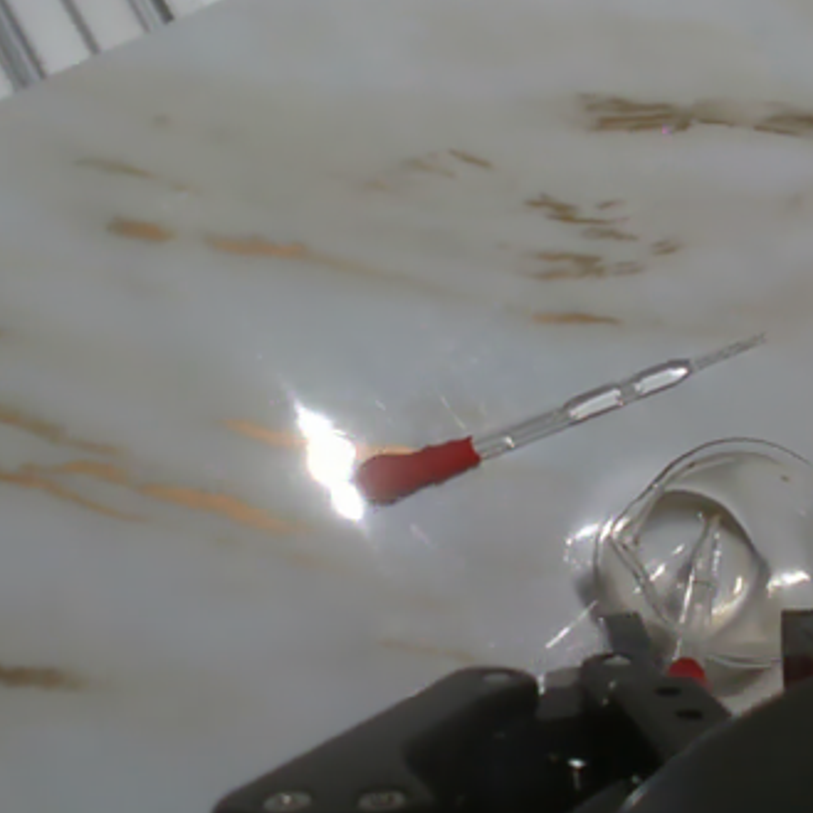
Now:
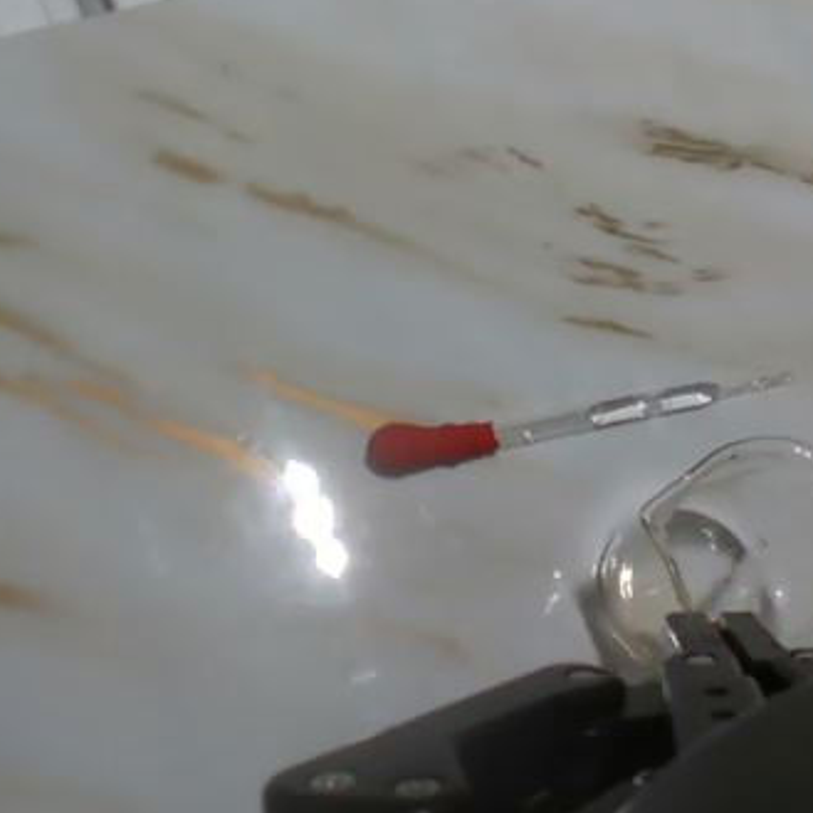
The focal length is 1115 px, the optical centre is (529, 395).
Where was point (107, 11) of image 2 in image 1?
[38, 78]
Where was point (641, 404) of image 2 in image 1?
[615, 391]
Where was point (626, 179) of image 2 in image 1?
[574, 161]
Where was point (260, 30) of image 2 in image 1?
[188, 74]
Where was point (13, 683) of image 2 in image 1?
[64, 751]
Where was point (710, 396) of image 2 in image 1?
[684, 370]
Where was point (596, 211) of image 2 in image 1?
[548, 200]
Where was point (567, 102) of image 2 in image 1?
[504, 91]
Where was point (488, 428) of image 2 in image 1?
[467, 443]
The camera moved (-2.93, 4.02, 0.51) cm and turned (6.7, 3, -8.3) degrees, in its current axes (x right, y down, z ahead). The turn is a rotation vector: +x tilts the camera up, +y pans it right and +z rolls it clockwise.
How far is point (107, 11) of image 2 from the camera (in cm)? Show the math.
In image 1: (38, 78)
Lens distortion: small
With the camera's turn undone = (38, 78) rotated by (-6.7, -3, 8.3) degrees = (24, 138)
Shift in y = 138 - 11 = 127 px
Pixels from centre = 138 - 395 = -257 px
Depth = (focal length * move down - pixels from centre * move ahead) / shift = (1115 * 4.02 - (-257) * 0.51) / 127 = (4482.3 - (-131.07)) / 127 = 4613.37 / 127 = 36.3 cm
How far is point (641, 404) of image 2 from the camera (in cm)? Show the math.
In image 1: (615, 391)
Lens distortion: small
With the camera's turn undone = (615, 391) rotated by (-6.7, -3, 8.3) degrees = (547, 530)
Shift in y = 530 - 404 = 126 px
Pixels from centre = 530 - 395 = 135 px
Depth = (focal length * move down - pixels from centre * move ahead) / shift = (1115 * 4.02 - 135 * 0.51) / 126 = (4482.3 - 68.85) / 126 = 4413.45 / 126 = 35.0 cm
